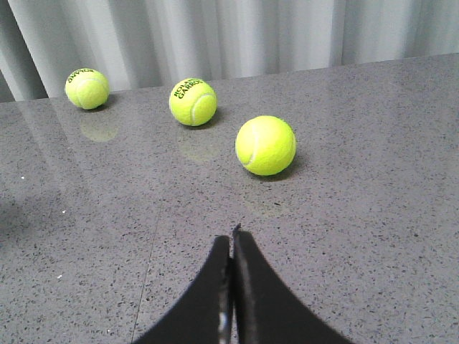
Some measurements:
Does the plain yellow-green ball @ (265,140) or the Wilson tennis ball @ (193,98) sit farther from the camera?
the Wilson tennis ball
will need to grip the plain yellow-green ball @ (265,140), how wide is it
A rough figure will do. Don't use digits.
sixty-five millimetres
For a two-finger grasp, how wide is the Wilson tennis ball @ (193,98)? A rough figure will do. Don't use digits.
sixty-six millimetres
